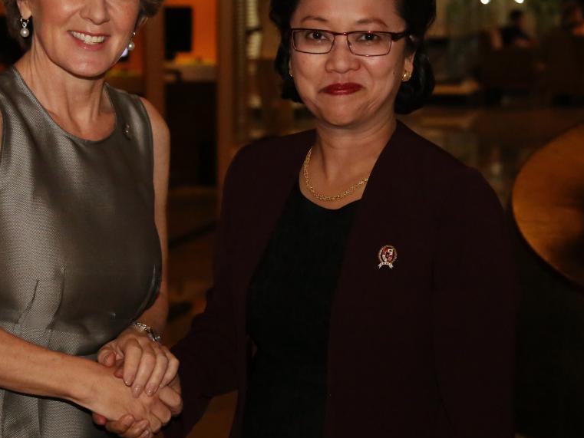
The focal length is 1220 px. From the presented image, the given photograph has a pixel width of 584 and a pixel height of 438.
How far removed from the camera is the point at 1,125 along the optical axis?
1.76 metres

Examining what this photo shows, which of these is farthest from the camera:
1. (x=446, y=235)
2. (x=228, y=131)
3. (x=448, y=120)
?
(x=448, y=120)

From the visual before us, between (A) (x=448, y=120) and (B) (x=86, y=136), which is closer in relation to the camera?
(B) (x=86, y=136)

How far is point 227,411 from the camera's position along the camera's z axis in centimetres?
505

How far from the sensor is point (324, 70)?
1858 millimetres

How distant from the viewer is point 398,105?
1989 millimetres

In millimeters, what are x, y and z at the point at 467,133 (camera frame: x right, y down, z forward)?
(2070, -1015, 14536)

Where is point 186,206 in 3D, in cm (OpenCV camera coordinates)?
(-86, -10, 999)

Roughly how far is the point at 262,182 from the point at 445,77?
16686mm

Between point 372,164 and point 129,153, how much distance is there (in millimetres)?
392

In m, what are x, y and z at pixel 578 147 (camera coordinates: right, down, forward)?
(1.24, -0.31, 5.36)

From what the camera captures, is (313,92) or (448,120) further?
(448,120)

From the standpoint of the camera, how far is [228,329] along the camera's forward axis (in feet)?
6.74

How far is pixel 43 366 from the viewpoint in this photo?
1725 millimetres

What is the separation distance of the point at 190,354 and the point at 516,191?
10.7 feet

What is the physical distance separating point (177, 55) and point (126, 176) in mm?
9255

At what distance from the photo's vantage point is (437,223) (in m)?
1.81

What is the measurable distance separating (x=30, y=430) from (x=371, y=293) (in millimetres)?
549

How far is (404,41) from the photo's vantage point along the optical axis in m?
1.89

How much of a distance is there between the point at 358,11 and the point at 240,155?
365 millimetres

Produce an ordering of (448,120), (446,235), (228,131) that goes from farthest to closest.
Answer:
(448,120), (228,131), (446,235)

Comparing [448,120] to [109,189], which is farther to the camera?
[448,120]

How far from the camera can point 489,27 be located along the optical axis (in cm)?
1843
